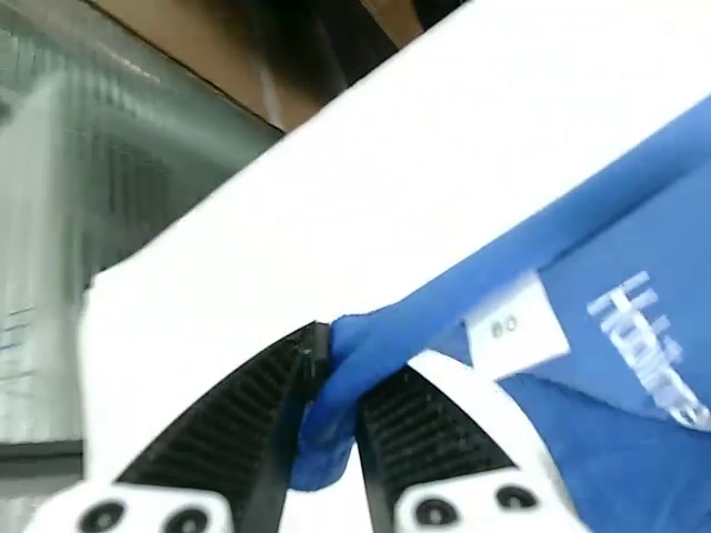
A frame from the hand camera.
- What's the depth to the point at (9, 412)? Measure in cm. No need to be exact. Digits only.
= 64
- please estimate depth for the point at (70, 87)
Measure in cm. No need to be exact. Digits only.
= 98
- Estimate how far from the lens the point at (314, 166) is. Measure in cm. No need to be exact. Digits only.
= 47
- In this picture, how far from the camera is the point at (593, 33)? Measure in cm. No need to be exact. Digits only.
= 35
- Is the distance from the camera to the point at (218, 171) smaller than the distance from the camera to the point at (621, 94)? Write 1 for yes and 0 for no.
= 0
